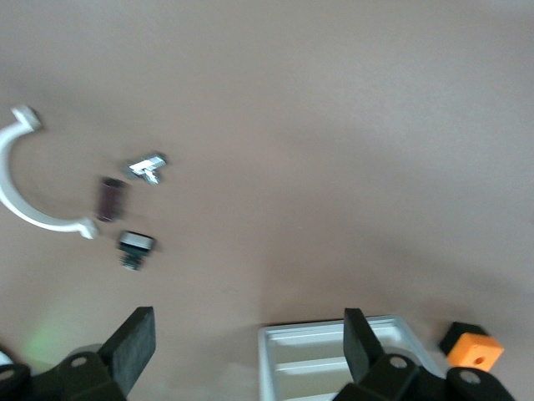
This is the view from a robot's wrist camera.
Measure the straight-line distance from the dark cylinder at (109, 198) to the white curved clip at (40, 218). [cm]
roughly 11.7 centimetres
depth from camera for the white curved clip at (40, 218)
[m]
Approximately 0.487 metres.
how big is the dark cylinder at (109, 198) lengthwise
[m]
That's around 0.065 metres.
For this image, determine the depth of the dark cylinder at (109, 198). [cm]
It's about 47.5 centimetres away.
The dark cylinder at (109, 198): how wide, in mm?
About 35 millimetres.
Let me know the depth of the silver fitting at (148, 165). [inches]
18.3 inches.
